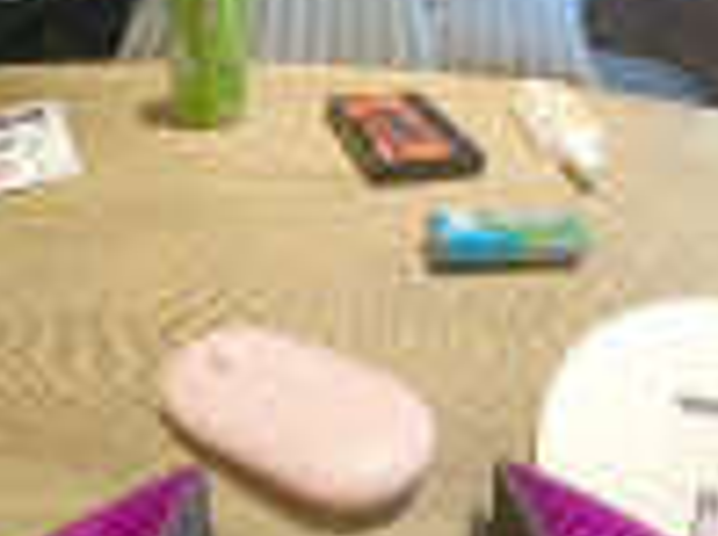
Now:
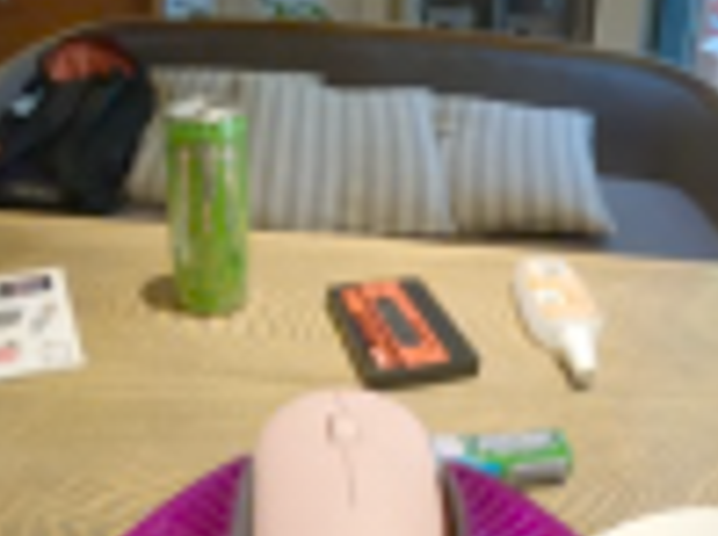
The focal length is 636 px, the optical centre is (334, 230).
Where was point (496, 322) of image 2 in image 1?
[498, 133]
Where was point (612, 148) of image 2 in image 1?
[603, 24]
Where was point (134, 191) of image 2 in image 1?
[125, 55]
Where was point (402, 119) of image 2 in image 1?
out of view
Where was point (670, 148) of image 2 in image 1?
[662, 26]
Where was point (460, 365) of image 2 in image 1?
[466, 161]
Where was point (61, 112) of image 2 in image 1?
out of view
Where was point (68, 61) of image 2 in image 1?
out of view
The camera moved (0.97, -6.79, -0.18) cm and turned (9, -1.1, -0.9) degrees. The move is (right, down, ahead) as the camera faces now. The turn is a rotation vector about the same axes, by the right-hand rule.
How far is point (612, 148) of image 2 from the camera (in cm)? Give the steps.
Same point in image 1: (603, 24)
Lens distortion: too large to triangulate
Estimated depth ≈ 138.7 cm
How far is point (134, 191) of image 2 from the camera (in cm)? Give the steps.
Same point in image 1: (125, 55)
Lens distortion: too large to triangulate
Estimated depth ≈ 122.8 cm
